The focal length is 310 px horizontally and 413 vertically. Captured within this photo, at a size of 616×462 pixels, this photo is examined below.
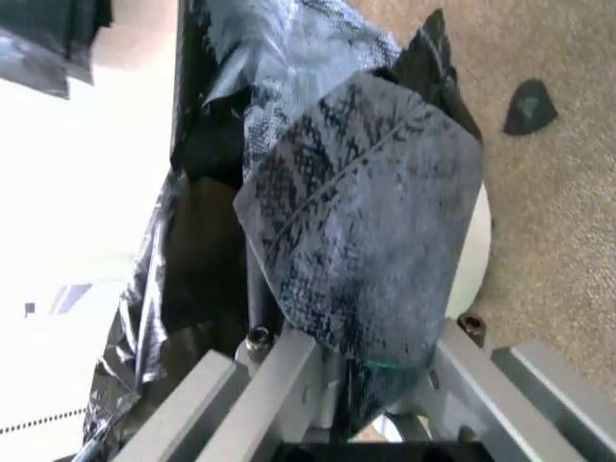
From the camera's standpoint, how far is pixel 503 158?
0.335 meters

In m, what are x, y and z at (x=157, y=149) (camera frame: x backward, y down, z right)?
(-0.666, -0.131, -0.314)

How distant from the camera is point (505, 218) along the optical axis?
33.2cm

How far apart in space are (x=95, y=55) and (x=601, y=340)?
2.310ft

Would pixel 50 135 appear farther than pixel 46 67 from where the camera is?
Yes

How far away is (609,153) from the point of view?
26.8 centimetres

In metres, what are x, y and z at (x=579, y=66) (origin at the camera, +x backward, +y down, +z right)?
(-0.285, -0.113, 0.254)

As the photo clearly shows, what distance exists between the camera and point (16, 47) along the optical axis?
0.385m

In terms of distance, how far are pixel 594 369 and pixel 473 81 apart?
0.248 m

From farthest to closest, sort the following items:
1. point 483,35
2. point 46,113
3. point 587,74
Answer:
point 46,113
point 483,35
point 587,74

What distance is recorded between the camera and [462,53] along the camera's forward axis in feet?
1.225

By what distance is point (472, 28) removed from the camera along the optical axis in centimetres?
36.3

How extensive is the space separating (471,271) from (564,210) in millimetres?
92

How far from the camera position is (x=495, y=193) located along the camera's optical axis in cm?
34.2

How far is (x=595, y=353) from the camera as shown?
0.888 ft

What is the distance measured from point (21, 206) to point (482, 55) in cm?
84.5

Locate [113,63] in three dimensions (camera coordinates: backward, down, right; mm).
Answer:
(-520, -211, -320)

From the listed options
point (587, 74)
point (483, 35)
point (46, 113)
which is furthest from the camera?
point (46, 113)

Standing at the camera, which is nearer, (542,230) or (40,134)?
(542,230)

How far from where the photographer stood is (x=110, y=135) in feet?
1.978

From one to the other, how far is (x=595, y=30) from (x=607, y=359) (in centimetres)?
21.7

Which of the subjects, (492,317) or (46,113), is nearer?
(492,317)

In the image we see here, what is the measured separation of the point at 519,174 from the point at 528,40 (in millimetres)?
103
